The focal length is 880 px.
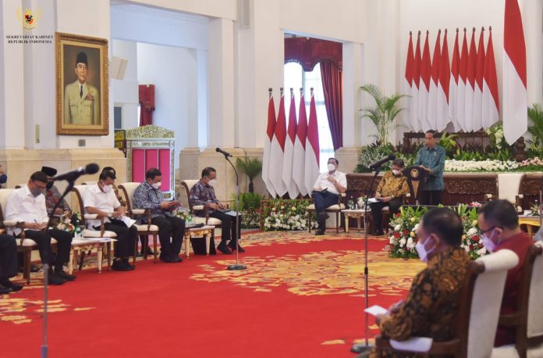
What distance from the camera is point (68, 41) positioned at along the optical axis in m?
13.5

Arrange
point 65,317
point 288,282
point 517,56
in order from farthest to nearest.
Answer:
point 517,56 > point 288,282 > point 65,317

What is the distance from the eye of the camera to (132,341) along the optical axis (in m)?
6.90

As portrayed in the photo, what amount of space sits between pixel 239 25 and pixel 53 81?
5327mm

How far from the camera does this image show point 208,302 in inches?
339

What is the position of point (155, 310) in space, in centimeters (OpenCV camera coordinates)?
(-109, 124, 824)

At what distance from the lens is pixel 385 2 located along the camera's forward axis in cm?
2058

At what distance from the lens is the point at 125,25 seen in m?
18.0

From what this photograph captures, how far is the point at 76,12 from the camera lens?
13.6m

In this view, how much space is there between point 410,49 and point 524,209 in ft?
20.2

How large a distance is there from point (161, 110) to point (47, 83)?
1101cm

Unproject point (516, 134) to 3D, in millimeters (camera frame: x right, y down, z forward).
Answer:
(4598, -843, 16453)

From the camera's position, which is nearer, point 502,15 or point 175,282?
point 175,282

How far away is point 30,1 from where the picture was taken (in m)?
13.2

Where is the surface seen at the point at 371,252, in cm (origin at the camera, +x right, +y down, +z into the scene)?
(148, 109, 1293)

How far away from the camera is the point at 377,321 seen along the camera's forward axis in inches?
182

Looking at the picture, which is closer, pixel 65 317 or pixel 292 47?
pixel 65 317

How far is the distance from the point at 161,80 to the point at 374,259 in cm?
1373

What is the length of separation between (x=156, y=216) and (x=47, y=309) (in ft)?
13.0

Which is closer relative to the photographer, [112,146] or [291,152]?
[112,146]

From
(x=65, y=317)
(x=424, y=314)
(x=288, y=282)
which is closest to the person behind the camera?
(x=424, y=314)

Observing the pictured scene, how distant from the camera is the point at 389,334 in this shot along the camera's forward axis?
14.7ft

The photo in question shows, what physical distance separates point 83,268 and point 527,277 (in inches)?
295
